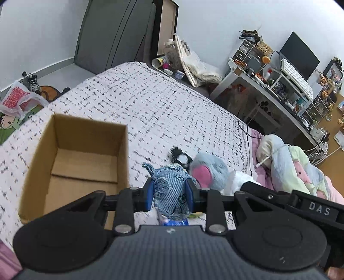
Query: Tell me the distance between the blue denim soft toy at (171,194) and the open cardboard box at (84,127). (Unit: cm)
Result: Around 22.3 centimetres.
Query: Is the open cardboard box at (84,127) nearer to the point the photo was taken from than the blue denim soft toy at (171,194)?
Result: No.
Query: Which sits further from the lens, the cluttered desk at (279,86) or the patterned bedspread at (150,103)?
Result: The cluttered desk.
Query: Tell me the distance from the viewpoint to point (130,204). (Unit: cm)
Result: Around 8.2 centimetres.
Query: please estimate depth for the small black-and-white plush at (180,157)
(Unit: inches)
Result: Around 15.3 inches.
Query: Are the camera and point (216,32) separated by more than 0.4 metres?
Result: Yes.
